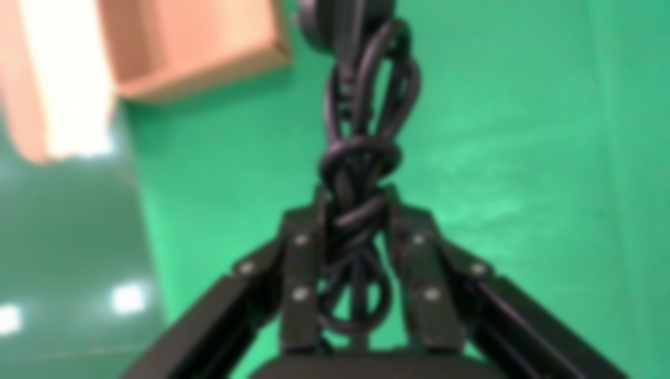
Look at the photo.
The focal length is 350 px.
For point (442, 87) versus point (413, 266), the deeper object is point (442, 87).
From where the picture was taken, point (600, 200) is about 31 cm away.
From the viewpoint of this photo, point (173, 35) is 37 cm away.
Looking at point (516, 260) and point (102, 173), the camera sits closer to point (516, 260).
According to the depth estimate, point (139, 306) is 43 cm from the camera.
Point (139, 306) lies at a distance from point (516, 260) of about 44 cm.
